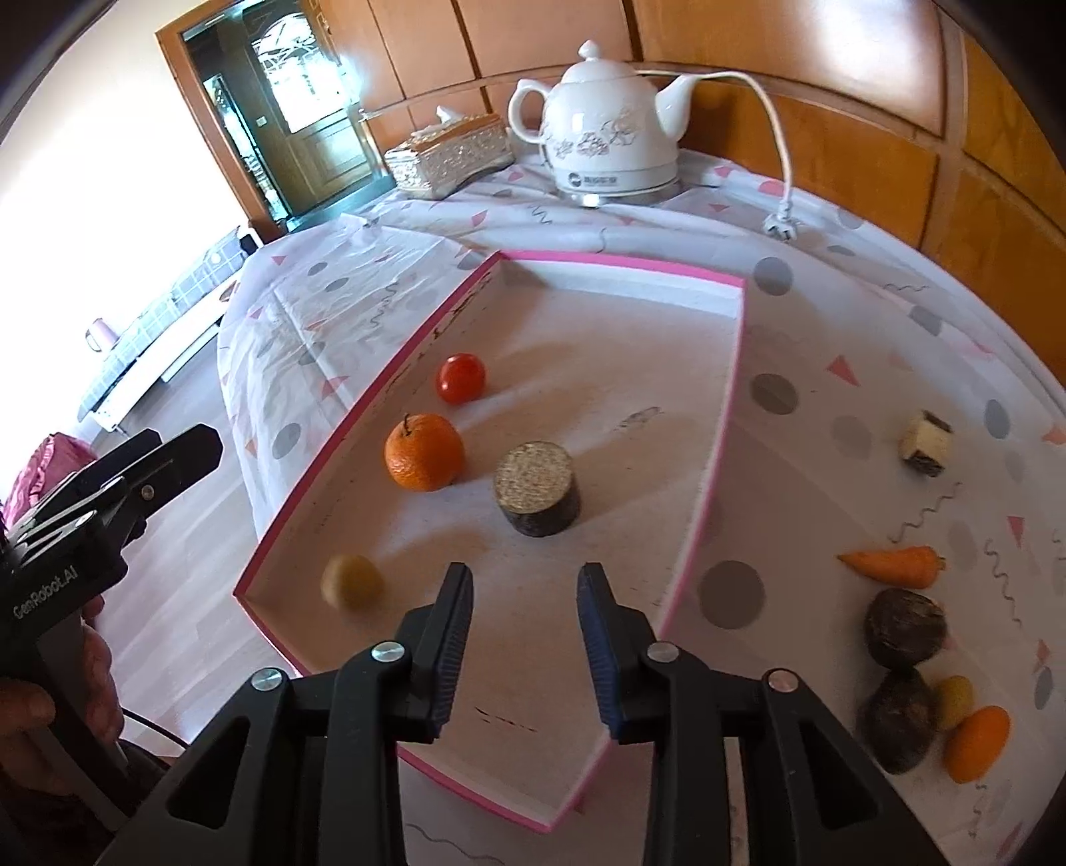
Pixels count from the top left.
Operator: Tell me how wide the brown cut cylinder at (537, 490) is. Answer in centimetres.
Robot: 3.4 cm
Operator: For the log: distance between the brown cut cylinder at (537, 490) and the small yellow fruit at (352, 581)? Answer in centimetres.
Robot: 9.3 cm
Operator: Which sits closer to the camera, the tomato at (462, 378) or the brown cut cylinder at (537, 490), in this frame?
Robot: the brown cut cylinder
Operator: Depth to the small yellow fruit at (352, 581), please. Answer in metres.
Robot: 0.168 m
